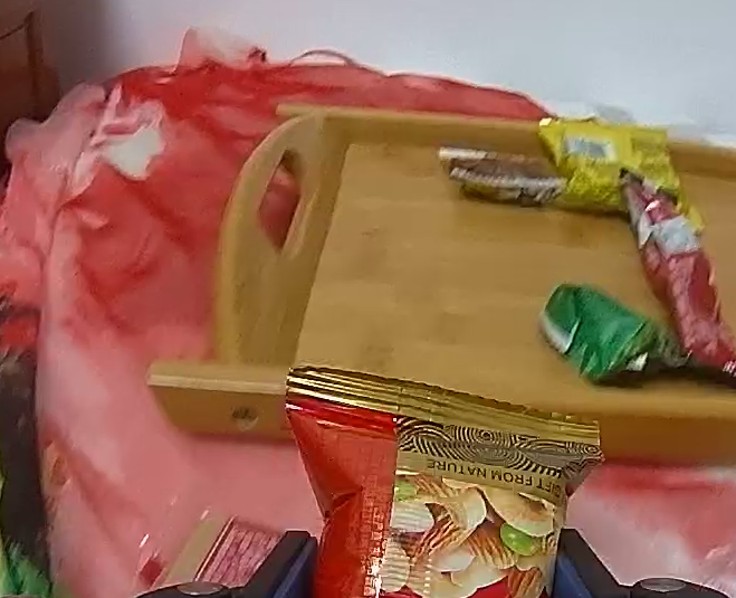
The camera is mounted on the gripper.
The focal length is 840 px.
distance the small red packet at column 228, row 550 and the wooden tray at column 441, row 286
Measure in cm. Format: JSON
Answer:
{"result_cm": 15.6}
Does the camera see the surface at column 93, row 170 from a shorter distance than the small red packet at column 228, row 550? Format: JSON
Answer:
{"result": false}
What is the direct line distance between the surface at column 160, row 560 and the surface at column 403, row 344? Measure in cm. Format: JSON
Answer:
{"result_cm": 12.3}
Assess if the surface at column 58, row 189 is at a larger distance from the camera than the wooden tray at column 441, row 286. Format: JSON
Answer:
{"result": true}
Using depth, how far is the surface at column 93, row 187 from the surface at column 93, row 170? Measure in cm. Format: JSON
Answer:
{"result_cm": 2.7}
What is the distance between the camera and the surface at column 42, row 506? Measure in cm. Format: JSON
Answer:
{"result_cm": 24.1}
